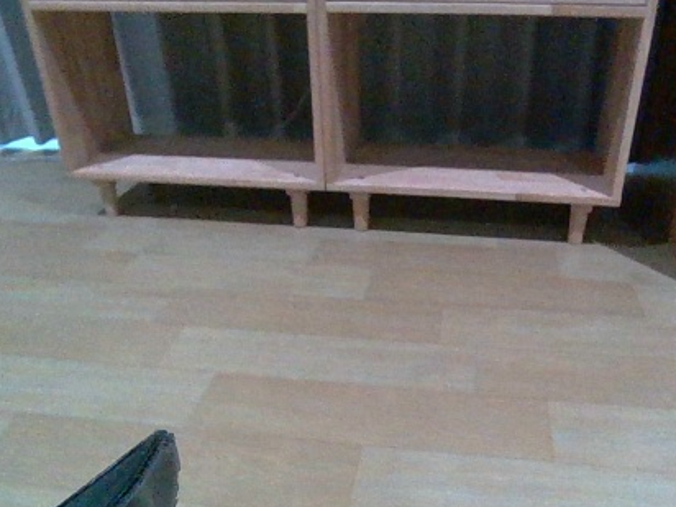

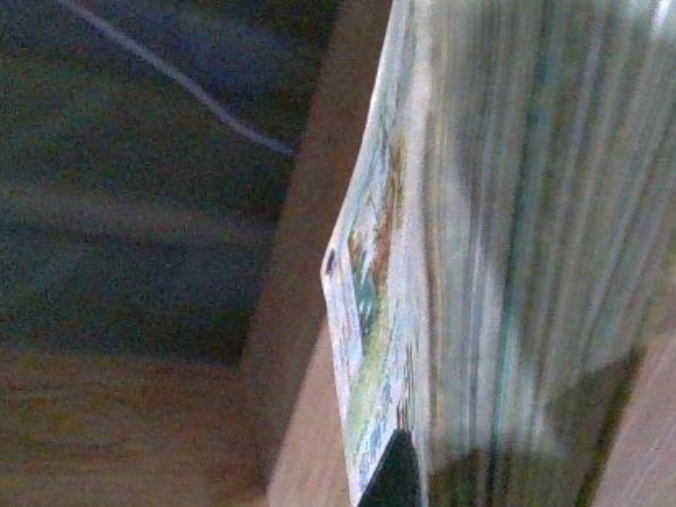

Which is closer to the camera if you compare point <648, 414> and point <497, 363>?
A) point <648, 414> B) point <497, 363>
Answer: B
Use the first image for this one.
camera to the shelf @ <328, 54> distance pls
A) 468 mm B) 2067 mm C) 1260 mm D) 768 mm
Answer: C
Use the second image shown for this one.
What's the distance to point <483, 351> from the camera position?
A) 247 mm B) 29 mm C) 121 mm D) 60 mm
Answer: D
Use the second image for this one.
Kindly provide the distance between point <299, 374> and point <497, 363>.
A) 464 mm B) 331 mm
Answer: B
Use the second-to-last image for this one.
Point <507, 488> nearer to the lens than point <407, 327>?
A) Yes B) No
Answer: A
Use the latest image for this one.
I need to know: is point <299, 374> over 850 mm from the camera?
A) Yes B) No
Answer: B
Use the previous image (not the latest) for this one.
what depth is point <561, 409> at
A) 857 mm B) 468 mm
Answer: A
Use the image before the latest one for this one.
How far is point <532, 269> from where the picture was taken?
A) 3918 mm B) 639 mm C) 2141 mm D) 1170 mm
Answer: D
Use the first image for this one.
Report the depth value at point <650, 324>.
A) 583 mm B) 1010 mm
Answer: B
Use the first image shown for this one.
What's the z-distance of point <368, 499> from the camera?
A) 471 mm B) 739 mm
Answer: B
